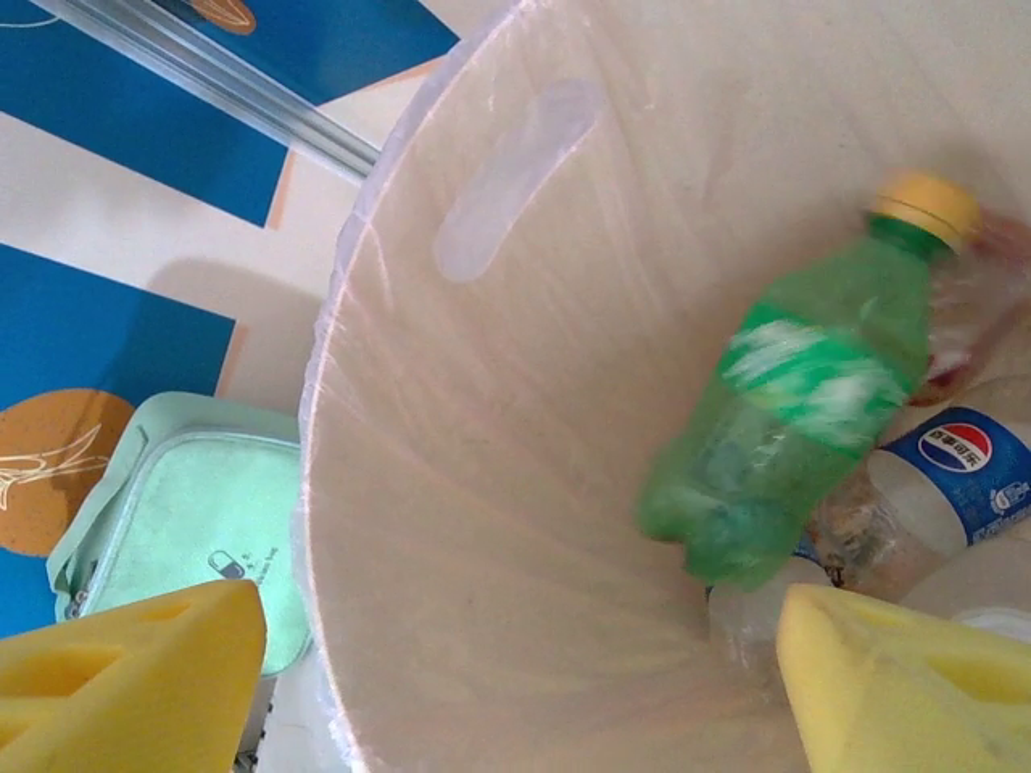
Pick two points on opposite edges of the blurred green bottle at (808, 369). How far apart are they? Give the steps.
True size ≈ 6.2 cm
Edge pixels: (744, 320), (886, 429)
Apparent size = √((886 - 744)² + (429 - 320)²) = 179 px
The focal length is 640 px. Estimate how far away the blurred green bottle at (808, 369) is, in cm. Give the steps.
Distance = focal length × true size / apparent size = 640 × 6.2 / 179 = 22.2 cm
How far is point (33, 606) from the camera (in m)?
0.581
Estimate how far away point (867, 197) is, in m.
0.259
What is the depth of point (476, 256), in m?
0.247
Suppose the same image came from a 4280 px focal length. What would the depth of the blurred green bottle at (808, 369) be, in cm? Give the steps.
Distance = focal length × true size / apparent size = 4280 × 6.2 / 179 = 148.2 cm
